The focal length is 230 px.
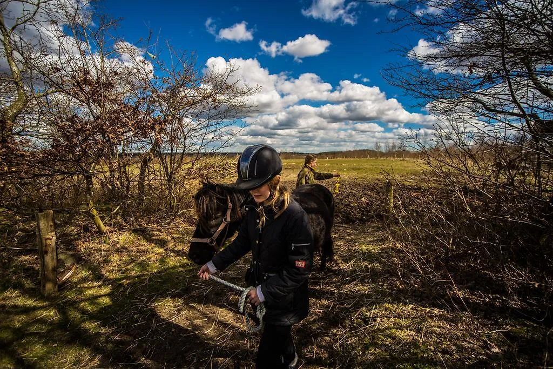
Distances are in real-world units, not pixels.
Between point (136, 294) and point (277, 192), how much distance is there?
11.4ft

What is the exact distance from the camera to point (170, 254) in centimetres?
504

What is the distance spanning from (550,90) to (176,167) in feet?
23.2

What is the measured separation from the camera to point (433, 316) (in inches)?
111

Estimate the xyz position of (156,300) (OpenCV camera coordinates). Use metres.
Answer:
(-1.87, 1.80, 3.63)

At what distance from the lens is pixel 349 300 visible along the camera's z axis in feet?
10.8

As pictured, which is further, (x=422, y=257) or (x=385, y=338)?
(x=422, y=257)

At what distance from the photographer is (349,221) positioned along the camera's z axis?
22.3 ft

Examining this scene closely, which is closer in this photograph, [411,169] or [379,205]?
[379,205]

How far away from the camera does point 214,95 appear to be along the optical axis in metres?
6.57

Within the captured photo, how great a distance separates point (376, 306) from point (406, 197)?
1.72 m

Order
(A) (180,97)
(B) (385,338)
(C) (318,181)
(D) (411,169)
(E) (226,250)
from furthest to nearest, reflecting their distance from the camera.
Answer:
(D) (411,169), (C) (318,181), (A) (180,97), (B) (385,338), (E) (226,250)

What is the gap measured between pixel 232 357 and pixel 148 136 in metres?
5.09

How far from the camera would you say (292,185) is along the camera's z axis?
1367 centimetres

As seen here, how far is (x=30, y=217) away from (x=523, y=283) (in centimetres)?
924

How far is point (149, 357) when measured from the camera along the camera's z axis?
8.73ft

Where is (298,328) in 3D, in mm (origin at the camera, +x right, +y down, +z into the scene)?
(269, 1766, 2869)

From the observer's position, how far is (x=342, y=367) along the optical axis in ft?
7.69

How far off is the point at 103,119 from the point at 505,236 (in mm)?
7067

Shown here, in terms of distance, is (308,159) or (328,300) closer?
(328,300)

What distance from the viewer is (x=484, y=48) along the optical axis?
3.01 m

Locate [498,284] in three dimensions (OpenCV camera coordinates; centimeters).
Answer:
(289, 130, 304)

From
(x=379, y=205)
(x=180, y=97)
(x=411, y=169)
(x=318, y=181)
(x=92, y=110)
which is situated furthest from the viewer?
(x=411, y=169)
